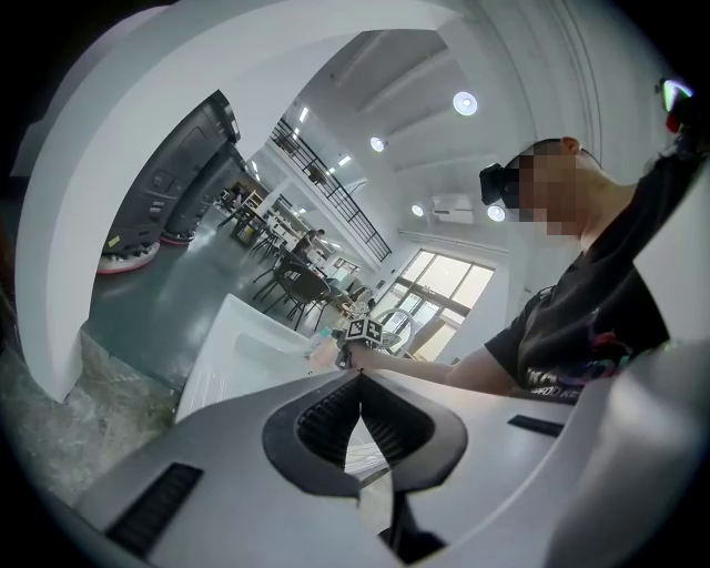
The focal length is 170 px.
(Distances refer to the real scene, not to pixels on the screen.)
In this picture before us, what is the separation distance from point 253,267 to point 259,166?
431.9 cm

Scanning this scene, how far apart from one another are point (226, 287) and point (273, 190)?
478.7cm

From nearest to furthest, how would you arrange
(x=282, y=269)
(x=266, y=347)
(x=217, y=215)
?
(x=266, y=347) < (x=282, y=269) < (x=217, y=215)

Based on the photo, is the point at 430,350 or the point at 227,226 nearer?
the point at 227,226

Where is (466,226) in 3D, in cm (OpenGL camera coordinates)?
(372.9, 201.5, -497.4)

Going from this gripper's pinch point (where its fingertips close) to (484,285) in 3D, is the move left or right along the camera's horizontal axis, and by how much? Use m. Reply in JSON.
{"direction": "right", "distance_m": 3.671}

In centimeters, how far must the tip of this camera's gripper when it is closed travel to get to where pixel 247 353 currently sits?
39.5

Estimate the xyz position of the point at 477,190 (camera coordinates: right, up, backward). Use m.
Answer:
(3.641, 2.897, -4.035)

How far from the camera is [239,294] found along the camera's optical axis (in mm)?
1564

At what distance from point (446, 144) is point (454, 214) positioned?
2.19 meters

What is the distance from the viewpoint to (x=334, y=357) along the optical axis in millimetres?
606

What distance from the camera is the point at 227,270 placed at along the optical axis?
1.78m

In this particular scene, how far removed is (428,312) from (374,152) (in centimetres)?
590.2

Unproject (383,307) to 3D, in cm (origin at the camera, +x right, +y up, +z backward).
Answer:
(93.0, -79.0, -590.0)

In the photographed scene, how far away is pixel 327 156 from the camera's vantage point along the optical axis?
5.13 m

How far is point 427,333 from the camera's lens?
457.5 cm

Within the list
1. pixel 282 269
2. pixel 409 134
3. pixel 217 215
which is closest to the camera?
pixel 282 269

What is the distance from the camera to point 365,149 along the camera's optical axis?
5.04m

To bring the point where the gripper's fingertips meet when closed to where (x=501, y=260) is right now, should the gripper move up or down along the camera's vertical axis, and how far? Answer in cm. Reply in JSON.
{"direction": "up", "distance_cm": 81.6}

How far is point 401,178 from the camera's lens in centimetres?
574.9

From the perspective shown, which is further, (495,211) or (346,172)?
(346,172)

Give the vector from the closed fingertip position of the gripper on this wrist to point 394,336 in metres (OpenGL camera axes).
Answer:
(0.485, -0.623, -2.033)

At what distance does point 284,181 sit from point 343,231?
2706 mm

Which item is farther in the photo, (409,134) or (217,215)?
(409,134)

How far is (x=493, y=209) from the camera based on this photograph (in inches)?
133.19

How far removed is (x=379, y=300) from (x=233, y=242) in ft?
15.91

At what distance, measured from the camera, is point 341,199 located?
19.481 ft
